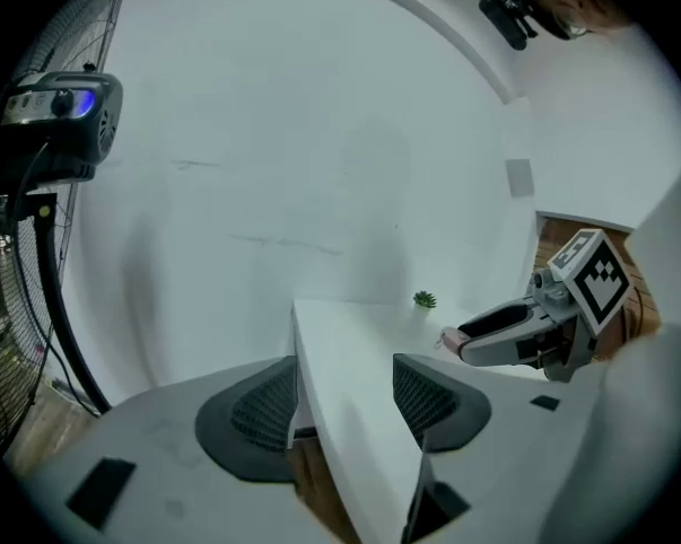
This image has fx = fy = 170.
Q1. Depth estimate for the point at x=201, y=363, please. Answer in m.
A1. I'd say 0.379 m.

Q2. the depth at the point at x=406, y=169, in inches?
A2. 17.6 in, roughly.

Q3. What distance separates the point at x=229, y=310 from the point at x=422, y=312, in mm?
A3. About 532 mm apart.

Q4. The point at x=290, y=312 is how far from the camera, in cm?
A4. It's roughly 43.9 cm from the lens.

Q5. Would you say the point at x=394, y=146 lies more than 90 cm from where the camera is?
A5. No.

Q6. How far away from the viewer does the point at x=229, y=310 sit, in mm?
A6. Approximately 380 mm.

